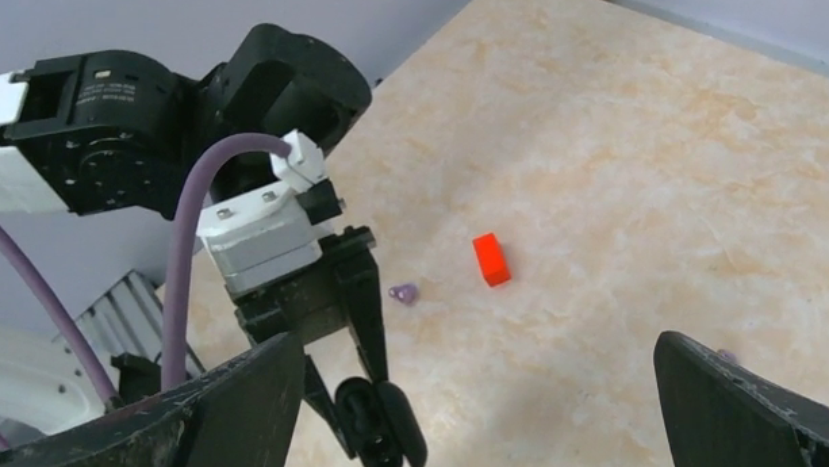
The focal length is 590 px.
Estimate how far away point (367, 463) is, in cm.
33.9
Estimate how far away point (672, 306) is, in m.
0.556
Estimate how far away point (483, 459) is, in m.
0.536
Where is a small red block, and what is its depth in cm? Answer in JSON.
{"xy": [488, 252], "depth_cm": 61.8}
